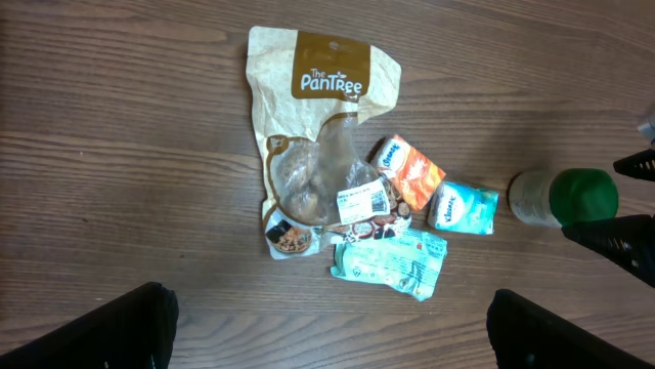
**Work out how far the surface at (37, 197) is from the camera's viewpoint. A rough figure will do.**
Maybe 29 centimeters.

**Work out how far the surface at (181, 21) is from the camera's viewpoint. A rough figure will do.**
Maybe 32 centimeters.

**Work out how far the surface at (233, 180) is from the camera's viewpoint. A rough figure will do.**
Maybe 33 centimeters.

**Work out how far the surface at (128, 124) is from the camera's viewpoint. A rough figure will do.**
Maybe 31 centimeters.

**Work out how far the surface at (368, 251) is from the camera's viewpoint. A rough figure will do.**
Maybe 34 centimeters.

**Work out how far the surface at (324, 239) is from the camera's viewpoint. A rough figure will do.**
Maybe 33 centimeters.

